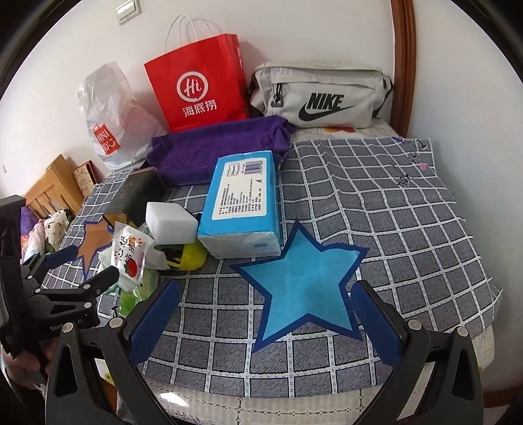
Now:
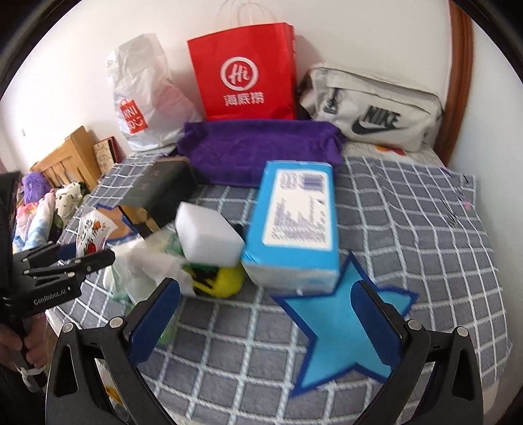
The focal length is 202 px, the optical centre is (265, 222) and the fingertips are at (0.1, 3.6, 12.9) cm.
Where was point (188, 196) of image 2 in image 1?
[160, 199]
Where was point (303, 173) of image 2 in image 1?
[246, 161]
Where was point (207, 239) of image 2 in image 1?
[167, 223]
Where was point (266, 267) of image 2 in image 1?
[216, 237]
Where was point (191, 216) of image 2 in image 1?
[153, 209]
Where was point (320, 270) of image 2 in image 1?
[259, 233]
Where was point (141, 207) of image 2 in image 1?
[121, 213]
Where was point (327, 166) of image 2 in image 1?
[267, 152]
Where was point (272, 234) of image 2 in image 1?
[219, 212]
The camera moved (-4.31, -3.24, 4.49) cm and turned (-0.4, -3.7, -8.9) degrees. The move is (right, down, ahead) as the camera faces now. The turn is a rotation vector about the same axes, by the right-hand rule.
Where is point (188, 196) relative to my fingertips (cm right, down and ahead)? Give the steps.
Same point in image 1: (160, 199)
Lens distortion: too large to triangulate
Estimated depth ≈ 31.9 cm
Right of the camera ≈ -12.9 cm
Down from the camera ≈ -4.4 cm
From the fingertips = (right, down, depth) − fingertips = (-12.9, -4.4, 31.9) − (0.1, 3.6, 12.9) = (-13.0, -8.0, 19.0) cm
Between the fingers? no
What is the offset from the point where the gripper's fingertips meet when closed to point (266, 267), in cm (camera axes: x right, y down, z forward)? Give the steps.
Same point in image 1: (216, 237)
Lens distortion: small
Corrected for the turn = (216, 237) rotated by (0.4, 3.7, 8.9) degrees = (228, 229)
Disparity in x = 228 − 266 = -38 px
Pixels from centre = 228 − 265 = -37 px
Depth = (focal length × move right − pixels from centre × move ahead) / disparity = (202 × (-4.31) − (-37) × 4.49) / (-38) = (-870.62 − (-166.13)) / (-38) = -704.49 / (-38) = 18.5 cm
Right of the camera = (x − centre x) × depth / focal length = (266 − 265) × 18.5 / 202 = 0.1 cm
Down from the camera = (y − centre y) × depth / focal length = (267 − 222) × 18.5 / 202 = 4.1 cm
From the fingertips = (right, down, depth) − fingertips = (0.1, 4.1, 18.5) − (0.1, 3.6, 12.9) = (0.0, 0.5, 5.6) cm
Between the fingers? no
